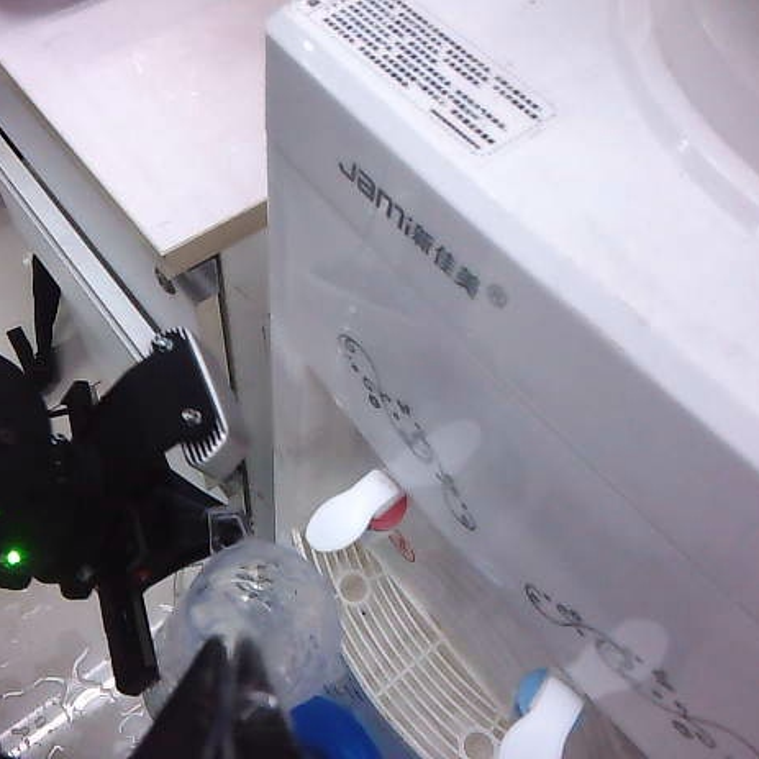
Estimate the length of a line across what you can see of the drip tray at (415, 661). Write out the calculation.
Actual size ≈ 6.1 cm
Edge pixels: (355, 672), (428, 615)
Size in pixels = √((428 − 355)² + (672 − 615)²) = 93 px
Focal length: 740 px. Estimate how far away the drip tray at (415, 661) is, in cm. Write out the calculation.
Depth = focal length × actual size ÷ size in pixels = 740 × 6.1 ÷ 93 = 48.5 cm
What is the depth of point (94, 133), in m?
0.488
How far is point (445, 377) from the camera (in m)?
0.232
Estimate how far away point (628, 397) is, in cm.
17.0
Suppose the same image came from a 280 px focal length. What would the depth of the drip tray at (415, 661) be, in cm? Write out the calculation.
Depth = focal length × actual size ÷ size in pixels = 280 × 6.1 ÷ 93 = 18.4 cm
